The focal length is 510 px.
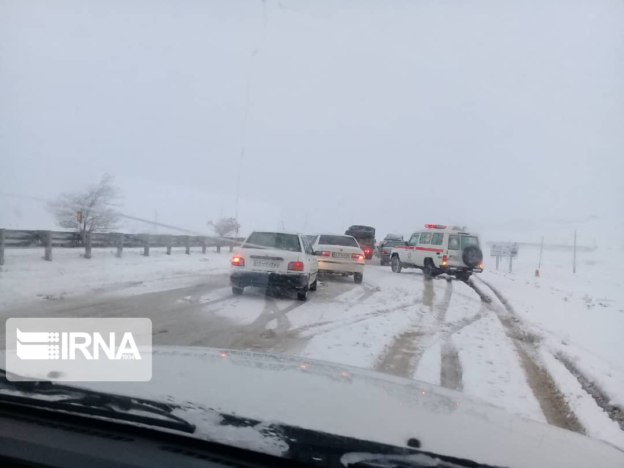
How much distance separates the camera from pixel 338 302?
467 inches

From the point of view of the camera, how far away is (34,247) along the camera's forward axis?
15.6m

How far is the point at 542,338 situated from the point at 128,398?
26.0 ft

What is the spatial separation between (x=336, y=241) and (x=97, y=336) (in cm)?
1268

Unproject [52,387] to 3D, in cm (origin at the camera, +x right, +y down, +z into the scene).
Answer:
(-138, 82, 270)

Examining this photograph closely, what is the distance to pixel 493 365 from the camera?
6551 millimetres

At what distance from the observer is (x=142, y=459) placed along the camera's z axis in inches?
85.0

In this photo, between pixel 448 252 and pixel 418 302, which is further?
pixel 448 252

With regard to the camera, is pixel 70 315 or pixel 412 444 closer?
pixel 412 444

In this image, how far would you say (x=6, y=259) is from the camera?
14.6 meters

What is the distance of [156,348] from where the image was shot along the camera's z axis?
3.97 m

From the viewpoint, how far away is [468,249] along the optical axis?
59.3ft

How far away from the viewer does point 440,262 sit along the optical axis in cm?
1853

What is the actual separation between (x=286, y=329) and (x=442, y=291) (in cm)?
847

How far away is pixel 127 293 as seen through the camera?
11.3 meters

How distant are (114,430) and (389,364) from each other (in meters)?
4.36

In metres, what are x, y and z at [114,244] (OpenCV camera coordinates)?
(-7.27, 0.37, 18.67)

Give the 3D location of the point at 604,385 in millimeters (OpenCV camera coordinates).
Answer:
(3301, 1707, 5742)

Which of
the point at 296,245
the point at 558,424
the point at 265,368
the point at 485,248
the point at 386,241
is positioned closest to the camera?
the point at 265,368

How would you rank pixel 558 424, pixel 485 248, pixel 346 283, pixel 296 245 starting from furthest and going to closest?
pixel 485 248, pixel 346 283, pixel 296 245, pixel 558 424

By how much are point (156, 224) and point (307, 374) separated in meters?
5.70

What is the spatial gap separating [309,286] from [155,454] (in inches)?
404
